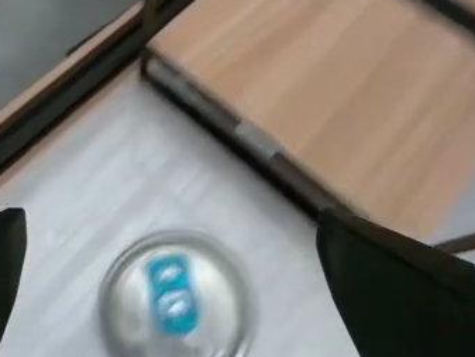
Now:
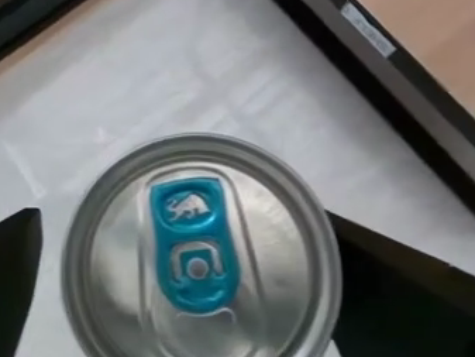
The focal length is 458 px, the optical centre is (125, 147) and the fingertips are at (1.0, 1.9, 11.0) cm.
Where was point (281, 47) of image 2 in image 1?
[201, 151]
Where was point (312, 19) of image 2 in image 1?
[220, 130]
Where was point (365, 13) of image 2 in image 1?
[255, 126]
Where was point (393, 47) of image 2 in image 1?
[276, 149]
